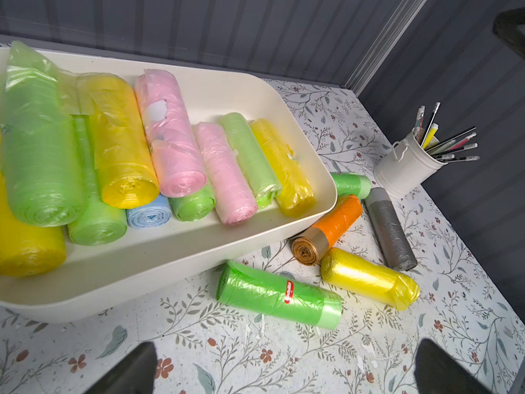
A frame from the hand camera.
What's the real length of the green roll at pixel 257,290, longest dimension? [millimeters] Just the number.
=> 147
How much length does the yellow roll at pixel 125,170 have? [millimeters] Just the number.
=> 133
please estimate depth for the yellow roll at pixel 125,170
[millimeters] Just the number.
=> 232
